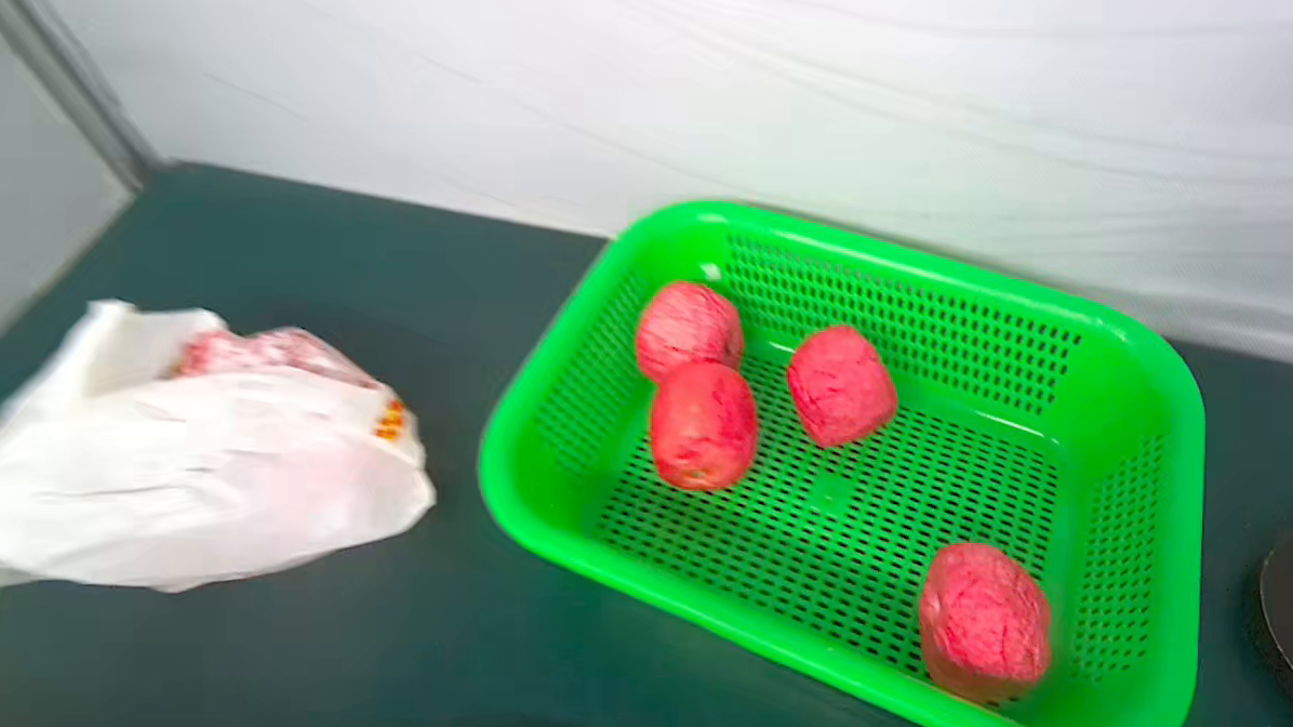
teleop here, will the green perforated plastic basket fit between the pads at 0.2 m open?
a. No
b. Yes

a

